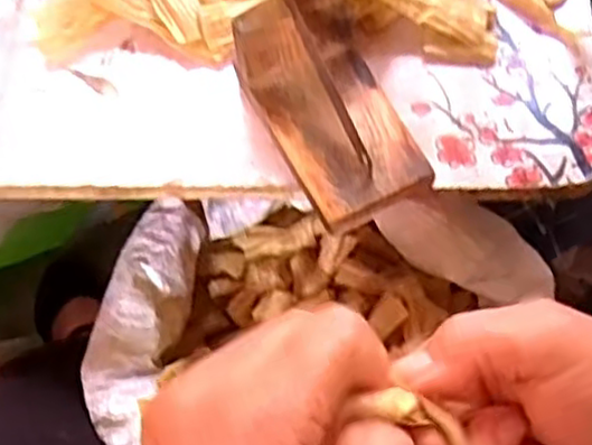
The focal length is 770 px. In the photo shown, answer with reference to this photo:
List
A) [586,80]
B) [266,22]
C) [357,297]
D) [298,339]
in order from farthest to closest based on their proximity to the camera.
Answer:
[357,297]
[586,80]
[266,22]
[298,339]

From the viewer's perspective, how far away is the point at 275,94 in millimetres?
406

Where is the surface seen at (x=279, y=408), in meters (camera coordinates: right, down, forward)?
(-0.004, 0.048, 0.198)

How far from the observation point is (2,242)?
87.5 centimetres

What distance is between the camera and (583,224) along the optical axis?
0.641m

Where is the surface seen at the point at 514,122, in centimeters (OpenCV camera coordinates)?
(11.8, -5.4, 41.4)

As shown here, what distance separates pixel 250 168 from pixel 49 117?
114mm

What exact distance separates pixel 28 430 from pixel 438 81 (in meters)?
0.301

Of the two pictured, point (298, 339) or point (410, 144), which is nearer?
point (298, 339)

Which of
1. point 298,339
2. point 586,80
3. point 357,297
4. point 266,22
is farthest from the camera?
point 357,297

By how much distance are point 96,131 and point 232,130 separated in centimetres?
7.3

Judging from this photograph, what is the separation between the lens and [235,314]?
1.679ft

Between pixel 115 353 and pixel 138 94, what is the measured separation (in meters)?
0.150

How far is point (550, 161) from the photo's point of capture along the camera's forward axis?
0.402 metres

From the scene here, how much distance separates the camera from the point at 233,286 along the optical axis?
1.692 ft

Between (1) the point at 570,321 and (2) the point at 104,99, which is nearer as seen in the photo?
(1) the point at 570,321

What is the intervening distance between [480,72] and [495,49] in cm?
1.6

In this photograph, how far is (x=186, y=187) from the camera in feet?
1.339

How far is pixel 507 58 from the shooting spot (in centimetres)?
43.2

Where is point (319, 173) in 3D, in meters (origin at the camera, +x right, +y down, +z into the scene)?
(0.012, -0.024, 0.387)

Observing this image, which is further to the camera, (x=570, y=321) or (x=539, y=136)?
(x=539, y=136)

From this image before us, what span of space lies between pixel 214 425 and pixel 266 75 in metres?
0.246

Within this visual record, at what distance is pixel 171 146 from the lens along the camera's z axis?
420 mm
